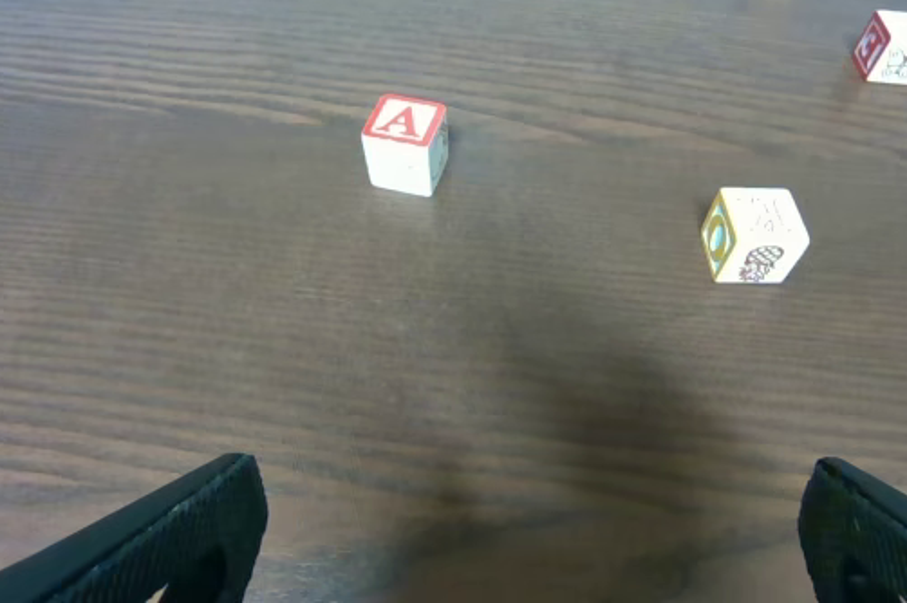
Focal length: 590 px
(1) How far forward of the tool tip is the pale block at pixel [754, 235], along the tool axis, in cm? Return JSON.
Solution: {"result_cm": 14.4}
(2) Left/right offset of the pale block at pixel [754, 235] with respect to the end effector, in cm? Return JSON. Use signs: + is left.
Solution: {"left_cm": -8.9}
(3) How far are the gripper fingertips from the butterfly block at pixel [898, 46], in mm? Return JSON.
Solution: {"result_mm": 353}
